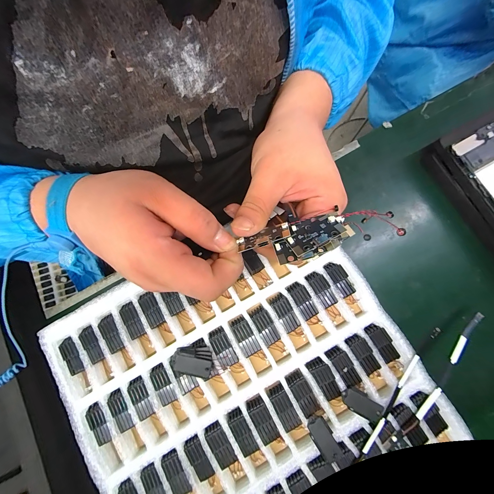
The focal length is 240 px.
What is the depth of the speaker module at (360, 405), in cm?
24.1
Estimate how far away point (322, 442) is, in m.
0.230
